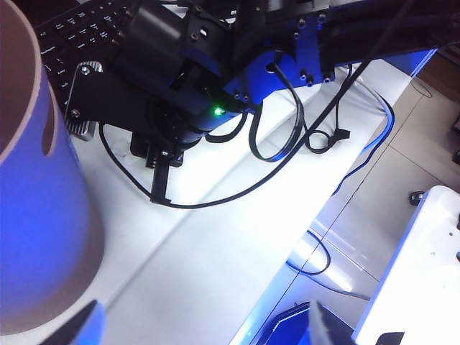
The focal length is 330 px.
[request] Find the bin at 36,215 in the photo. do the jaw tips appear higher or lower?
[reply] In the photo, the jaw tips appear lower than the bin at 36,215.
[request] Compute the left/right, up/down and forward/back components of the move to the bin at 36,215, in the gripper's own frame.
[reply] Move the gripper 4.0in left, 1.1in down and 3.2in forward.
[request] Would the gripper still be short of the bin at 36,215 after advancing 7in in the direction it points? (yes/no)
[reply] no
